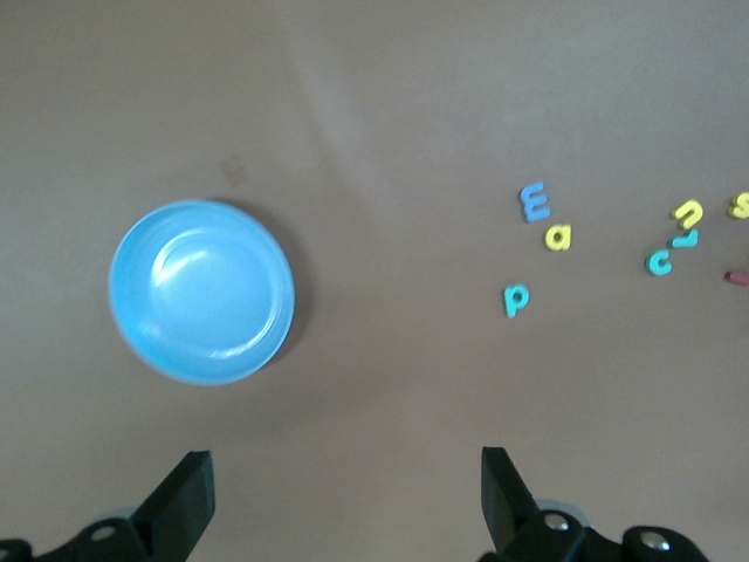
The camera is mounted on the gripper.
**Question:** remaining end effector advance to the blue plate at 201,283? Roughly is fine. Tell me briefly.
**Answer:** 0.34 meters in the pointing direction.

**Question:** Need the left-right offset of the blue plate at 201,283 wrt the fingertips. Roughly is fine. Tell me briefly.
**Answer:** 0.18 meters to the left or so.

